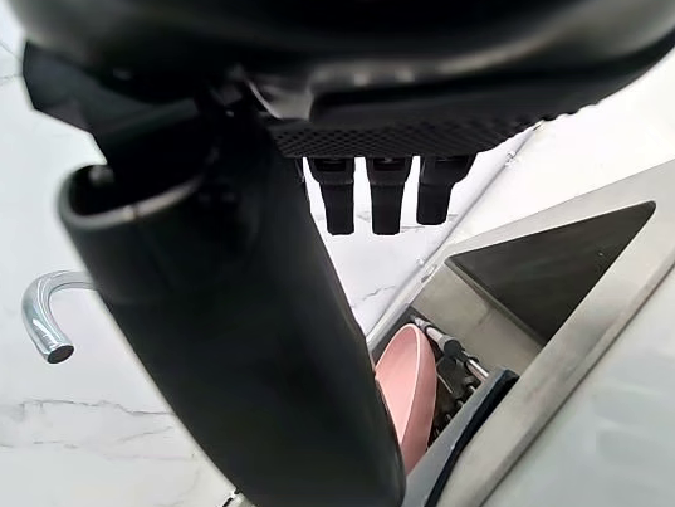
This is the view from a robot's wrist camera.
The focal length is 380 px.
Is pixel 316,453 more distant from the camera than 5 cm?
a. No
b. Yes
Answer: b
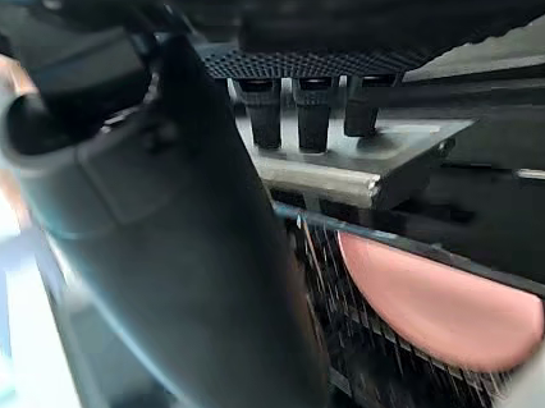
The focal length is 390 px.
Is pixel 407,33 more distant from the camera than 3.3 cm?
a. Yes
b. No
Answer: a
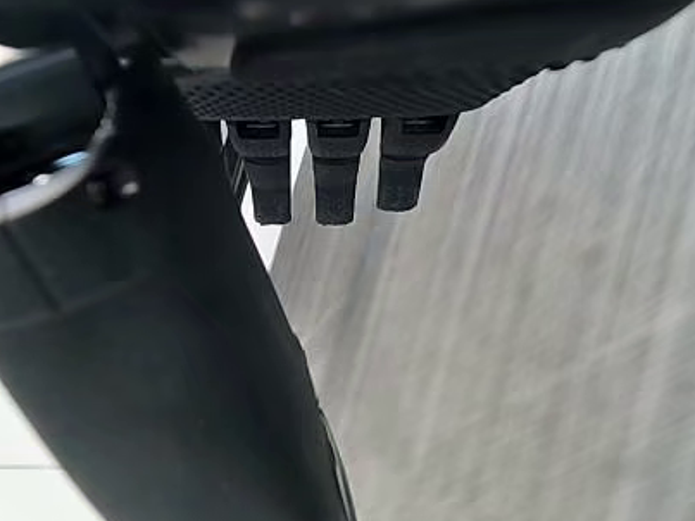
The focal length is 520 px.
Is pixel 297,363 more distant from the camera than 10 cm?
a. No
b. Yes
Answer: a
